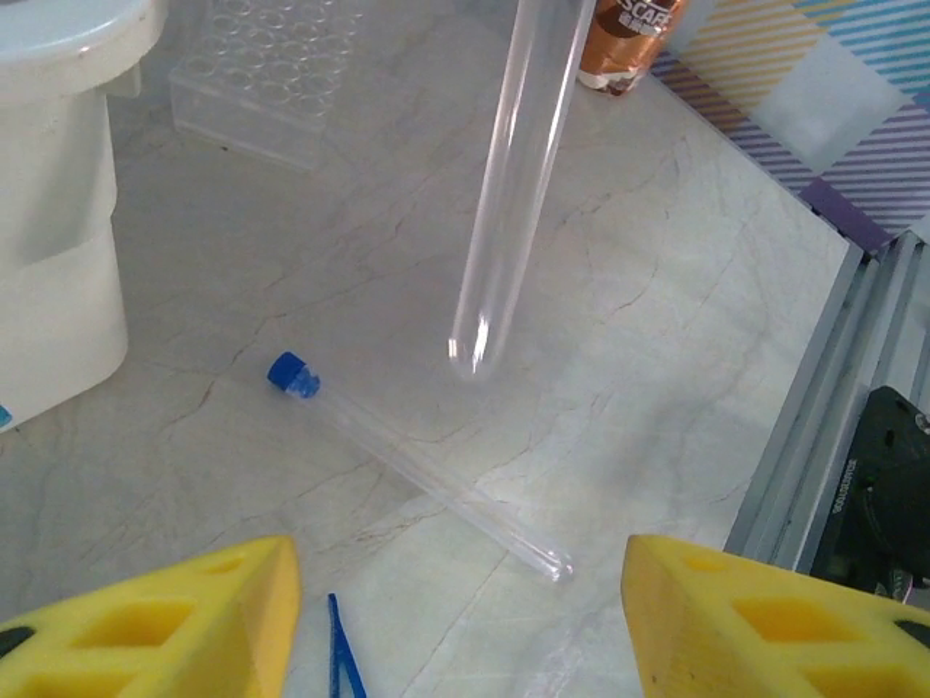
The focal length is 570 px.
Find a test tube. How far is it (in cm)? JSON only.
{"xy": [288, 374], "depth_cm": 24.9}
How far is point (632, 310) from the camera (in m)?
0.35
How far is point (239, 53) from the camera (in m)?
0.31
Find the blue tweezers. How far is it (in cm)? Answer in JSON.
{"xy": [340, 653], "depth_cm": 21.5}
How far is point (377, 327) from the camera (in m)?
0.29
